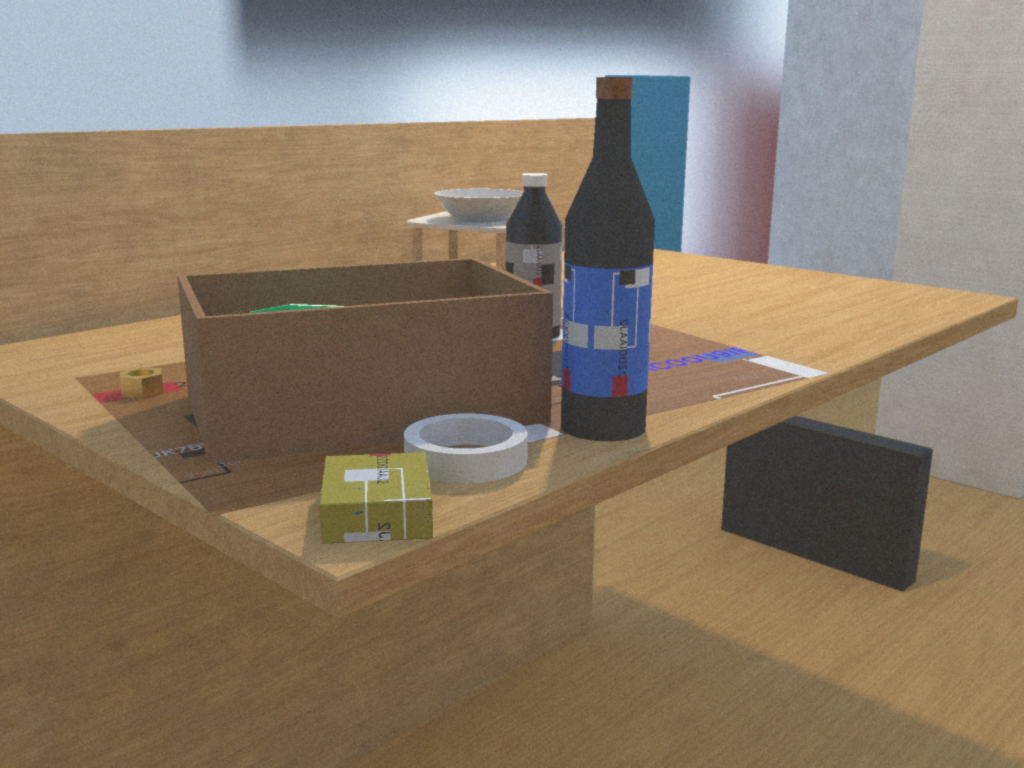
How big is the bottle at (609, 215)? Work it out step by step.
True size ~ 30.0 cm
Edge pixels: (600, 440), (616, 77)
Size in pixels = sqrt((616 - 600)**2 + (440 - 77)**2) = 363 px
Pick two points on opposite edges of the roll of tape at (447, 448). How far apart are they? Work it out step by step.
True size ~ 9.6 cm
Edge pixels: (404, 448), (526, 448)
Size in pixels = 526 - 404 = 122 px
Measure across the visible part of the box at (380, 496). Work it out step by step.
True size ~ 7.4 cm
Edge pixels: (320, 500), (431, 494)
Size in pixels = sqrt((431 - 320)**2 + (500 - 494)**2) = 111 px
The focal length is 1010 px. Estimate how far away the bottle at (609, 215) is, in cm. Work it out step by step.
Depth = focal length * true size / size in pixels = 1010 * 30.0 / 363 = 83.5 cm
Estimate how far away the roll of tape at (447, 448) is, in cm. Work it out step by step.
Depth = focal length * true size / size in pixels = 1010 * 9.6 / 122 = 79.5 cm
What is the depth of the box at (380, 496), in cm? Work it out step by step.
Depth = focal length * true size / size in pixels = 1010 * 7.4 / 111 = 67.3 cm
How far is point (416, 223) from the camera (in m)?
1.471
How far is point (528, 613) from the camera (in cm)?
207.7
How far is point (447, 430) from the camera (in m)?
0.857
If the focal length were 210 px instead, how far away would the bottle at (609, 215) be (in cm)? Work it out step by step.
Depth = focal length * true size / size in pixels = 210 * 30.0 / 363 = 17.4 cm
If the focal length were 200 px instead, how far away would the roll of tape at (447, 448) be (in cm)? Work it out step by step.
Depth = focal length * true size / size in pixels = 200 * 9.6 / 122 = 15.7 cm
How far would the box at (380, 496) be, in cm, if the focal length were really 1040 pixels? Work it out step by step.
Depth = focal length * true size / size in pixels = 1040 * 7.4 / 111 = 69.3 cm
